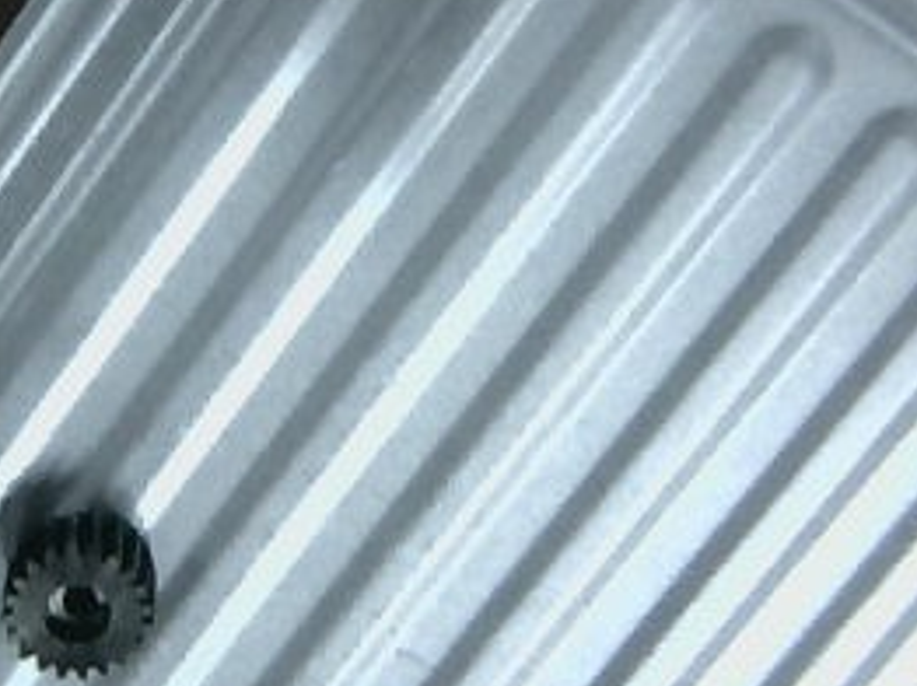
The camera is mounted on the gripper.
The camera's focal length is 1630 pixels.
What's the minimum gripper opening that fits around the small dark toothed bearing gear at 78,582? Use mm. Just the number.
21

